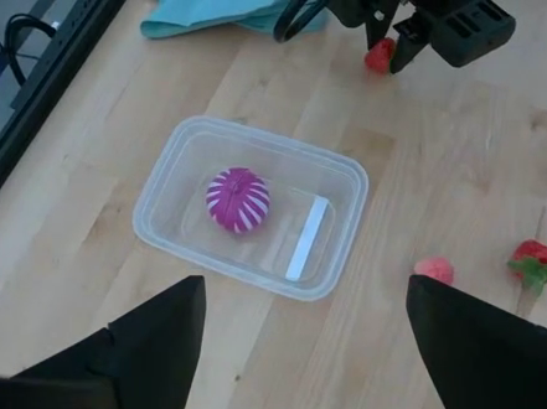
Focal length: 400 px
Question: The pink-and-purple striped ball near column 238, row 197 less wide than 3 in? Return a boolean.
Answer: true

